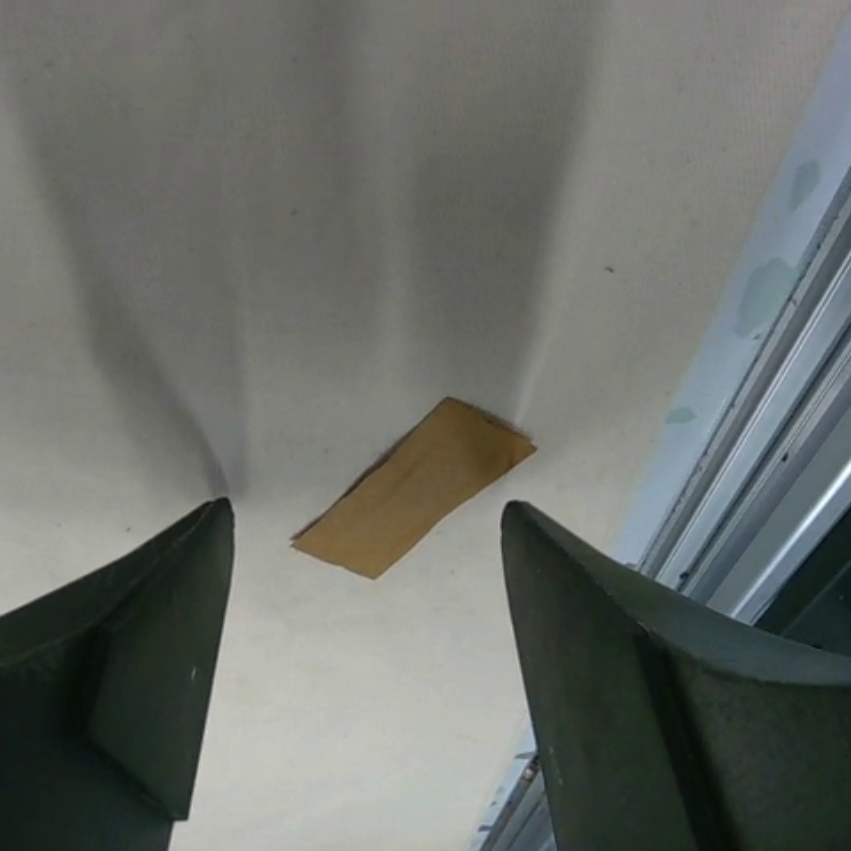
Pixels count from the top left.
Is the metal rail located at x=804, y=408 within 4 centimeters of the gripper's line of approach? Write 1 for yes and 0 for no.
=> 0
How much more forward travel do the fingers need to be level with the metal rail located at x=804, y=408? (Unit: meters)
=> Roughly 0.024 meters.
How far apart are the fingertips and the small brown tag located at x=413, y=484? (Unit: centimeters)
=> Roughly 1.3 centimeters.
